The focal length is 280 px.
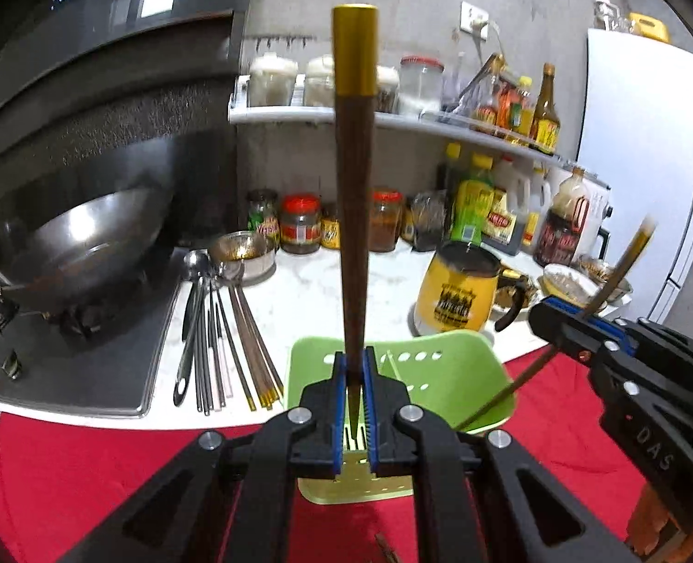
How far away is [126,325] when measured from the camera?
0.33 meters

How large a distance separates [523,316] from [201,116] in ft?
2.31

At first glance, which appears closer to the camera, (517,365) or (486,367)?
(486,367)

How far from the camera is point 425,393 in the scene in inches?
9.16

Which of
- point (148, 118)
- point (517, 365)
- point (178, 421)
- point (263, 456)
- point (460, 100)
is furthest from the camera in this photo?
point (460, 100)

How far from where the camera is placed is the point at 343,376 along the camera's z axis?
102 mm

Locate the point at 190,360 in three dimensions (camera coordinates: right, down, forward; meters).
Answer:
(-0.199, 0.098, 0.313)

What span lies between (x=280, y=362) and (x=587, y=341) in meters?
0.32

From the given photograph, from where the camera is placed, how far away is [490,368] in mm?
182

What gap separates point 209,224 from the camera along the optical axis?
21.43 inches

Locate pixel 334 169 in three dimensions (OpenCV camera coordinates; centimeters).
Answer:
(-2.6, -23.7, 56.9)

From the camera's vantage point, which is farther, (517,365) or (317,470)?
(517,365)

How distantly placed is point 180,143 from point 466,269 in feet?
1.78

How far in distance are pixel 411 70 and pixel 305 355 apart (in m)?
0.52

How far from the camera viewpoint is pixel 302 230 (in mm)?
544

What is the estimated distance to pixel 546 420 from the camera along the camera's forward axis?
258 millimetres

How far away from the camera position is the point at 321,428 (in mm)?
75
